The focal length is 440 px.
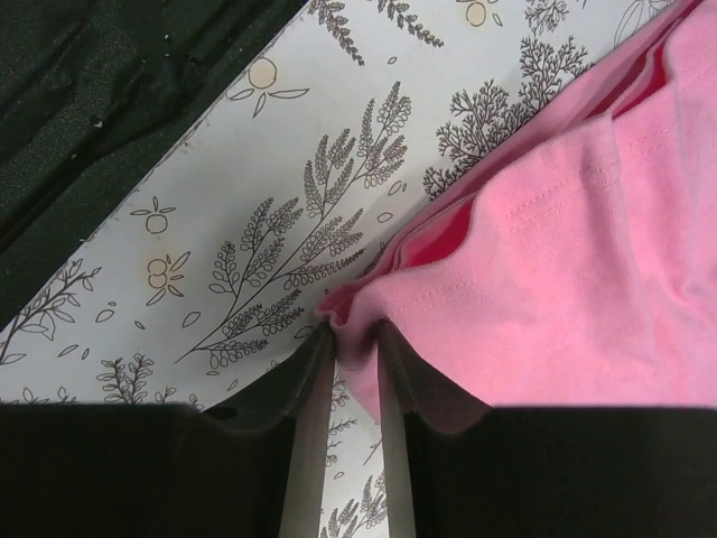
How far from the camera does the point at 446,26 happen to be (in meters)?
0.139

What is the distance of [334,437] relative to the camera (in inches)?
6.58

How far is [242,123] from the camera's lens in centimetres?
12.6

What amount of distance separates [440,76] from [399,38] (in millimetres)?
18

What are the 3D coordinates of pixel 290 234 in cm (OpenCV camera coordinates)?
(-2.2, -1.2, 14.0)

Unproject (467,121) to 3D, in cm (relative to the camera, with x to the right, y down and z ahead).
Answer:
(3.7, -5.2, 15.1)

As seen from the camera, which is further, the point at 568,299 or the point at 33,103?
the point at 568,299

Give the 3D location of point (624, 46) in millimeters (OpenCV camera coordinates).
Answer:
(100, -86, 164)

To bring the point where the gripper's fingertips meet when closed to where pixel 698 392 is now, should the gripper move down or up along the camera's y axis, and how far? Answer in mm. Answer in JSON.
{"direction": "down", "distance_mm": 44}

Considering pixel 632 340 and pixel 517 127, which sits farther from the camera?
pixel 632 340

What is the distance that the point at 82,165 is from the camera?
0.380 feet

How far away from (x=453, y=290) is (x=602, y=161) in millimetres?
69

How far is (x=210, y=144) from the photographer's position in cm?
12.4

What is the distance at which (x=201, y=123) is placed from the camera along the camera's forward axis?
0.400 ft

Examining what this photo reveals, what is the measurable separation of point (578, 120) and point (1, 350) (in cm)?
20.1

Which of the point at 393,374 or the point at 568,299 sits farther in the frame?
the point at 568,299

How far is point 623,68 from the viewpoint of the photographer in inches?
6.43

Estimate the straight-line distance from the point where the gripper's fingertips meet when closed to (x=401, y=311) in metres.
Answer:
0.018

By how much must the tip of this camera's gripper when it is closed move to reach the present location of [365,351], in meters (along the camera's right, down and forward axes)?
(0.004, 0.008, 0.006)

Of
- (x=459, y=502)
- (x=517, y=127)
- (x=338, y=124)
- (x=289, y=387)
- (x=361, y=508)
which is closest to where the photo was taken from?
(x=459, y=502)

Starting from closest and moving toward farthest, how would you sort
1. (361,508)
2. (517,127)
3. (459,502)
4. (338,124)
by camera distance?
(459,502) < (338,124) < (517,127) < (361,508)

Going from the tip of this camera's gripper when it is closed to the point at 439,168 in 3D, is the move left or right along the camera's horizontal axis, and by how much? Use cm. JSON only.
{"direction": "right", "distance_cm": 2.9}

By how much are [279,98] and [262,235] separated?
4.1 centimetres

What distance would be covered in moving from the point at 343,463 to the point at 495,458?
0.151m

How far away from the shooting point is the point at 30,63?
10.6 centimetres

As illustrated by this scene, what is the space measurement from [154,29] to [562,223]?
0.146 meters

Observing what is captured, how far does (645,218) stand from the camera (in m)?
0.182
